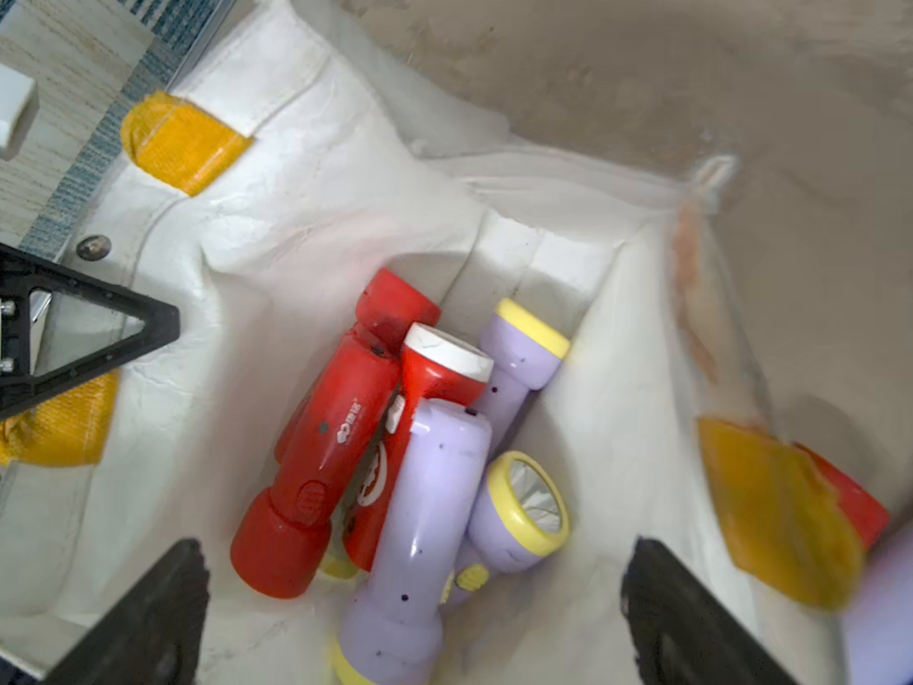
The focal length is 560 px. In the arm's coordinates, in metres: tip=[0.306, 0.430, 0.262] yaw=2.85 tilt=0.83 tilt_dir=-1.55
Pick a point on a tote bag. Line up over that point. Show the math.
Tote bag: at (319, 185)
Spot straight below the gripper: (544, 506)
Error right in the picture ≈ -0.078 m
Error up in the picture ≈ 0.124 m
Picture right, in the arm's axes = (cos(yaw), sin(yaw)) = (cos(2.85), sin(2.85)) = (-0.958, 0.287)
Picture up, in the arm's axes = (-sin(yaw), cos(yaw)) = (-0.287, -0.958)
Move = error right · picture right + error up · picture up = -0.078 · (-0.958, 0.287) + 0.124 · (-0.287, -0.958) = (0.039, -0.141) m
Goal = tip + move = (0.306, 0.430) + (0.039, -0.141) = (0.345, 0.289) m
Length of the move = √(0.039² + (-0.141)²) = 0.146 m
Lined up before the move (within 0.02 m)? 0.146 ≥ 0.02, so no
